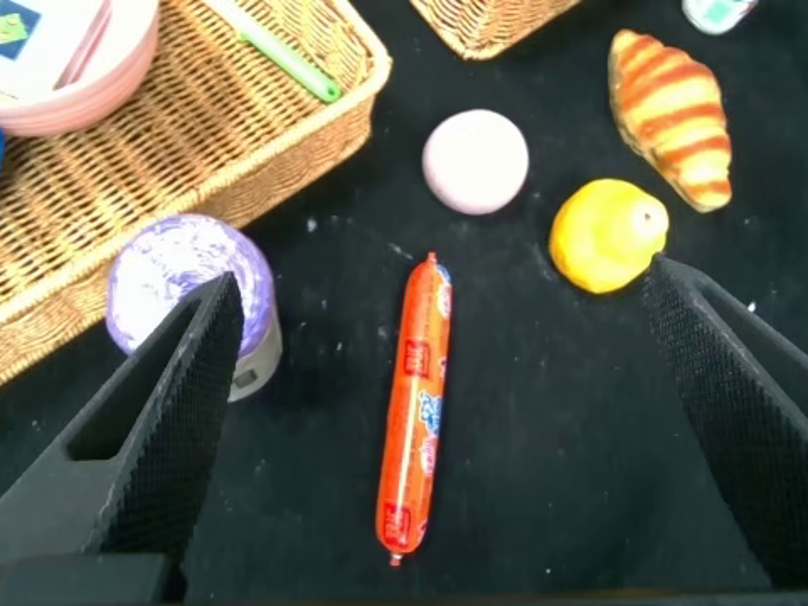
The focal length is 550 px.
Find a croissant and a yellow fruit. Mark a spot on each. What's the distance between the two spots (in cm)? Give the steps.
Croissant: pixel (665, 90), depth: about 38.3 cm
Yellow fruit: pixel (608, 228), depth: about 32.4 cm
Gap across the image: about 12.4 cm
Depth gap = 38.3 - 32.4 = 5.9 cm
Total distance = sqrt(gap across the image^2 + depth gap^2) = sqrt(12.4^2 + 5.9^2) = 13.7 cm
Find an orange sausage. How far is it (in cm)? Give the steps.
Pixel: (403, 505)
Edges: (396, 565), (434, 256)
Apparent size = sqrt((434 - 396)^2 + (565 - 256)^2) = 311 px
True size: about 17.6 cm
Depth = focal length * true size / apparent size = 550 * 17.6 / 311 = 31.1 cm
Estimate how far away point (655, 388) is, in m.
0.365
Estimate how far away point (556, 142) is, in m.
0.404
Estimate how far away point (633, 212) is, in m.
0.310
